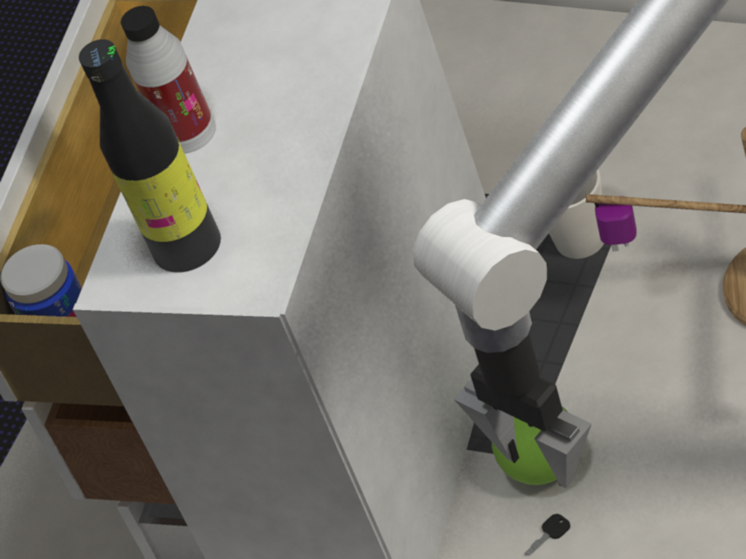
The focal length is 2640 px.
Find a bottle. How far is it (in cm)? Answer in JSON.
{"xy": [149, 166], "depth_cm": 210.7}
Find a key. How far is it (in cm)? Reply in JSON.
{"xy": [551, 530], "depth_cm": 249.8}
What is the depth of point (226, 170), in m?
2.267
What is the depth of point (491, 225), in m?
1.881
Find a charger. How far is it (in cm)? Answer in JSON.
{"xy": [615, 224], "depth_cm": 253.1}
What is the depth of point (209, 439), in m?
2.311
